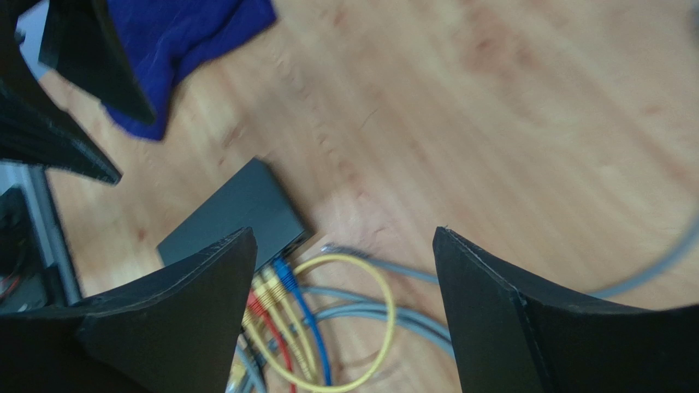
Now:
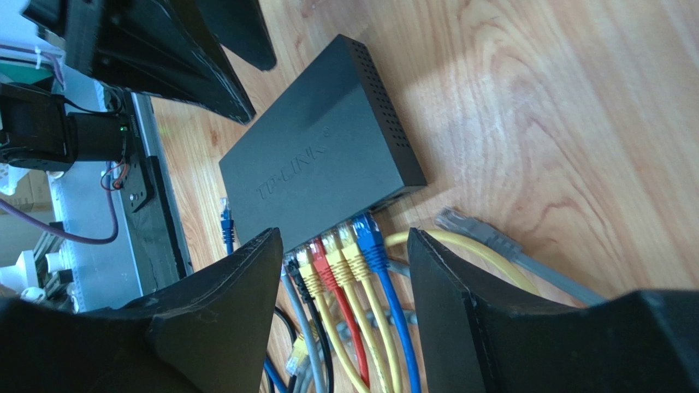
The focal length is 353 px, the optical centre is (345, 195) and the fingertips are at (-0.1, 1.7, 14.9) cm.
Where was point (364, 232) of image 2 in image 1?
[280, 267]
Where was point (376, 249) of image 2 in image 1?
[289, 275]
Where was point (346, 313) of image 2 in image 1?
[272, 329]
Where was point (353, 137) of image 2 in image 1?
[269, 211]
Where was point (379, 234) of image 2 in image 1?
[289, 268]
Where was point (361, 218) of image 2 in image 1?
[278, 258]
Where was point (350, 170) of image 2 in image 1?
[269, 230]
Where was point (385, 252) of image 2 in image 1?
[295, 278]
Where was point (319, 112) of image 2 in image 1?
[244, 201]
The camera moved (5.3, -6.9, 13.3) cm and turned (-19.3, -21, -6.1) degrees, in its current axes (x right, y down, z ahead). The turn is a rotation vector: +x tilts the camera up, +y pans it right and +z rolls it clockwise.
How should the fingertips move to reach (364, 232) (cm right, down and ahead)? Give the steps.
Match in image 1: (280, 267)
Lens distortion: small
Corrected for the turn = (280, 267) rotated by (19.3, 21, 6.1) degrees = (411, 145)
Shift in y = 145 − 232 = -87 px
Pixels from centre = 145 − 195 = -50 px
Depth = (focal length × move down − pixels from centre × move ahead) / shift = (353 × (-6.9) − (-50) × 13.3) / (-87) = (-2435.7 − (-665)) / (-87) = -1770.7 / (-87) = 20.4 cm
Right of the camera = (x − centre x) × depth / focal length = (364 − 345) × 20.4 / 353 = 1.1 cm
Down from the camera = (y − centre y) × depth / focal length = (232 − 195) × 20.4 / 353 = 2.1 cm
From the fingertips = (right, down, depth) − fingertips = (1.1, 2.1, 20.4) − (-0.1, 1.7, 14.9) = (1.2, 0.4, 5.5) cm
Is that point where the fingertips would close? no
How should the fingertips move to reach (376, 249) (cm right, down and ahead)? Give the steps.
Match in image 1: (289, 275)
Lens distortion: small
Corrected for the turn = (289, 275) rotated by (19.3, 21, 6.1) degrees = (419, 154)
Shift in y = 154 − 249 = -95 px
Pixels from centre = 154 − 195 = -41 px
Depth = (focal length × move down − pixels from centre × move ahead) / shift = (353 × (-6.9) − (-41) × 13.3) / (-95) = (-2435.7 − (-545.3)) / (-95) = -1890.4 / (-95) = 19.9 cm
Right of the camera = (x − centre x) × depth / focal length = (376 − 345) × 19.9 / 353 = 1.7 cm
Down from the camera = (y − centre y) × depth / focal length = (249 − 195) × 19.9 / 353 = 3.0 cm
From the fingertips = (right, down, depth) − fingertips = (1.7, 3.0, 19.9) − (-0.1, 1.7, 14.9) = (1.8, 1.3, 5.0) cm
Is that point where the fingertips would close? no
